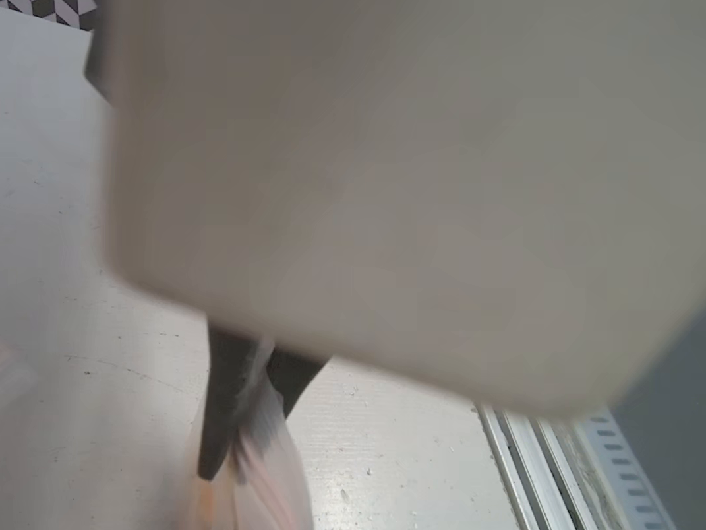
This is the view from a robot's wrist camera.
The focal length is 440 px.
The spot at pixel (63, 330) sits 22.7 centimeters from the camera.
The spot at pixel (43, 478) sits 17.9 centimeters from the camera.
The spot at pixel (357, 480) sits 25.5 centimeters from the camera.
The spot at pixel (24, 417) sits 19.0 centimeters from the camera.
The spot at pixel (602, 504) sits 32.4 centimeters from the camera.
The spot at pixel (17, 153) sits 29.4 centimeters from the camera.
